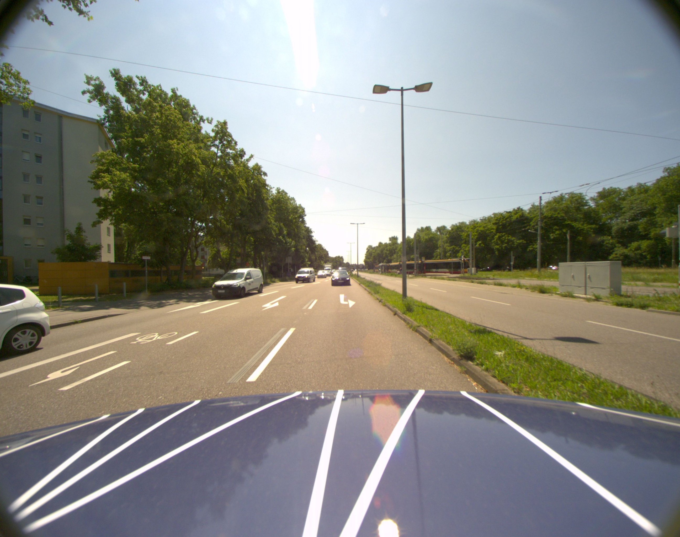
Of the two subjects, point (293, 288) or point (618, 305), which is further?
point (293, 288)

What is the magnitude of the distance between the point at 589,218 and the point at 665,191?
61.5ft

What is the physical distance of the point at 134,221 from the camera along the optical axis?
1607cm

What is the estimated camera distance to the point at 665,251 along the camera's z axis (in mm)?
50789

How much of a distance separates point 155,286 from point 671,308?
89.8 ft

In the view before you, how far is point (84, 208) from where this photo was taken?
33.0 m

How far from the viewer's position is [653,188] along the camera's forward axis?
50755 millimetres

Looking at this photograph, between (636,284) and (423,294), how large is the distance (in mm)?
15168

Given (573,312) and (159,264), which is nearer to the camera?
(573,312)

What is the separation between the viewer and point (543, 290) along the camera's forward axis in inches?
541

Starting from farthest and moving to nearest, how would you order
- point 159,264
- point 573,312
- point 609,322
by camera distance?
point 159,264 → point 573,312 → point 609,322

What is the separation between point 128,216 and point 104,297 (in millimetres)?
5484

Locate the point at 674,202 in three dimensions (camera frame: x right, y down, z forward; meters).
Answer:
(69.97, -14.40, 50.13)

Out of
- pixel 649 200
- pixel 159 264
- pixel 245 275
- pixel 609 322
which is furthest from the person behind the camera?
pixel 649 200

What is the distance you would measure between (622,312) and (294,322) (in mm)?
11653

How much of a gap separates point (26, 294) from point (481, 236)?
81232mm

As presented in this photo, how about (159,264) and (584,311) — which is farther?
(159,264)

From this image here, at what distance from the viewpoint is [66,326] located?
7.73 metres

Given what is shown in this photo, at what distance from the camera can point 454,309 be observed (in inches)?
372

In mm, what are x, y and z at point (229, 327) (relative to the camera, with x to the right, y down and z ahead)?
(-3407, 1712, 7258)

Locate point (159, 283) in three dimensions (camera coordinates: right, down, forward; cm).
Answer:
(-1617, 109, 2125)

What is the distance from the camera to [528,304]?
35.6 ft

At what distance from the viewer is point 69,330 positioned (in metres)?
7.68
